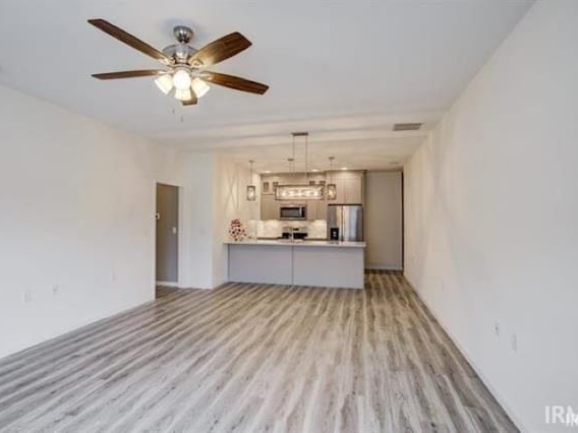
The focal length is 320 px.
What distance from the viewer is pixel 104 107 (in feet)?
12.5

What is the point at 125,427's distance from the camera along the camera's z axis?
211cm

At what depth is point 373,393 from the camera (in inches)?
99.4

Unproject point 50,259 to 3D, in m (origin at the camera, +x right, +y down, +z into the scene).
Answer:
(-2.75, 0.50, 3.69)

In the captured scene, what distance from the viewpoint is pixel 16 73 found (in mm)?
2937

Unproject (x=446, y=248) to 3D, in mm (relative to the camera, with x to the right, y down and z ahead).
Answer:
(1914, 390, 3895)

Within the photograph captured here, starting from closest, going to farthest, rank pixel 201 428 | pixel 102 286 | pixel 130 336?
pixel 201 428 → pixel 130 336 → pixel 102 286

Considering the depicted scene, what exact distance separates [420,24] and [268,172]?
6.85 metres

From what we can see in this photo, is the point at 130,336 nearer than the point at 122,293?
Yes

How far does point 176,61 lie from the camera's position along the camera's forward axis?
7.48 feet

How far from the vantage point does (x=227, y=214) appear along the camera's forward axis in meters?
6.91

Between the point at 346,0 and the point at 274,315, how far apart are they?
3830 millimetres

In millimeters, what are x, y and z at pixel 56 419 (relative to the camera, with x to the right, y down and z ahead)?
(-1594, 1392, 2193)

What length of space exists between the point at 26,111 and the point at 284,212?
6.20 meters

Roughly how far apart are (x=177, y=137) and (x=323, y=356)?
155 inches

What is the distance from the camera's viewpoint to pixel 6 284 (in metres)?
3.22

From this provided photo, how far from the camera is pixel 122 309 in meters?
4.73

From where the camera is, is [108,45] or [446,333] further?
[446,333]

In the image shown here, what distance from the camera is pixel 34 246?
350cm

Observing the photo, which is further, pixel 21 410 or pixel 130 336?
pixel 130 336

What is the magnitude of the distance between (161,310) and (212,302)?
31.5 inches

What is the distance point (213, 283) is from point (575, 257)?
18.5 ft

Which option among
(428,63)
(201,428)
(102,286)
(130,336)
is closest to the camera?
(201,428)
